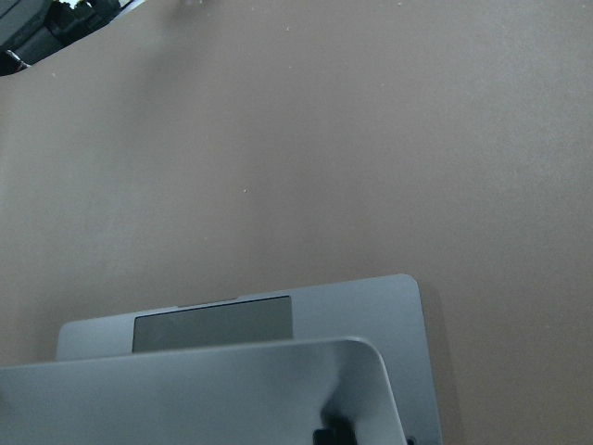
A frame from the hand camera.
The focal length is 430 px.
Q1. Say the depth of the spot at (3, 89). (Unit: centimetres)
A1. Around 54.9 centimetres.

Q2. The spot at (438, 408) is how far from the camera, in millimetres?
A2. Around 245 millimetres.

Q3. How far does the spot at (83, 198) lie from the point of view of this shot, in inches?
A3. Around 16.6 inches.

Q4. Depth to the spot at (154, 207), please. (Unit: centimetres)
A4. Around 38.2 centimetres.

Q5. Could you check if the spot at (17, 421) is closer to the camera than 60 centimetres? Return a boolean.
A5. True

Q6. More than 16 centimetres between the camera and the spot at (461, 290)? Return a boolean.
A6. True

